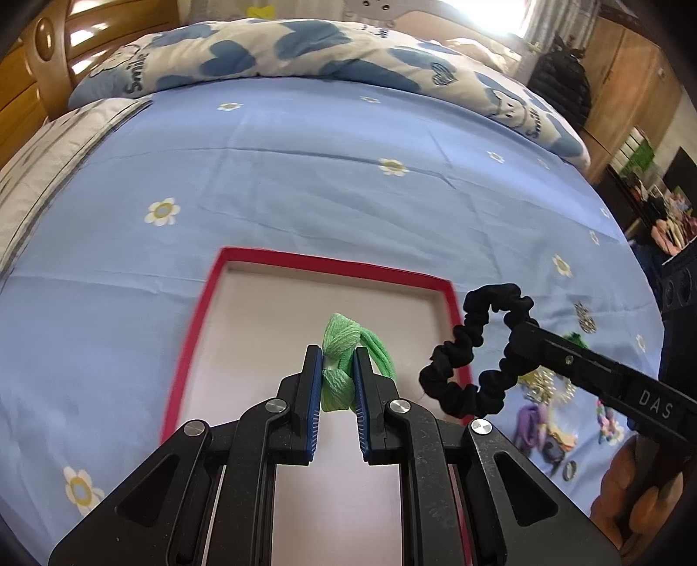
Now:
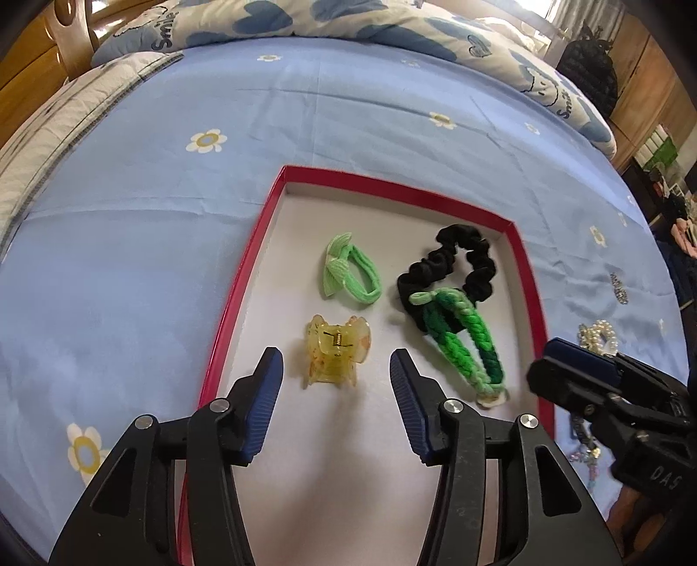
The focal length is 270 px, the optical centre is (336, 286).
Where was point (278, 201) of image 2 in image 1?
[218, 281]
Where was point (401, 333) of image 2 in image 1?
hidden
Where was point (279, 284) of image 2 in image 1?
[218, 360]
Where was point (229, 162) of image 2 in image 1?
[180, 236]
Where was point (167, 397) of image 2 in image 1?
[138, 449]
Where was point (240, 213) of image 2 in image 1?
[187, 292]
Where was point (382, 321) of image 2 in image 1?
hidden
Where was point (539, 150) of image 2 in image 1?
[500, 182]
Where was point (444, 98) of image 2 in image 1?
[399, 138]
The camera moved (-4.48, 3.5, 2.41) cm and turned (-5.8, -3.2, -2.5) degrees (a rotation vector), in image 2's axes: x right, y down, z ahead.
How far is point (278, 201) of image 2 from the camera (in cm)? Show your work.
Same point in image 1: (218, 281)
Lens distortion: too large to triangulate
Depth by eye ~ 19.8 cm
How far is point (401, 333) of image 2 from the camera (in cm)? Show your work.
Same point in image 1: hidden, so can't triangulate
Depth by eye ~ 17.0 cm
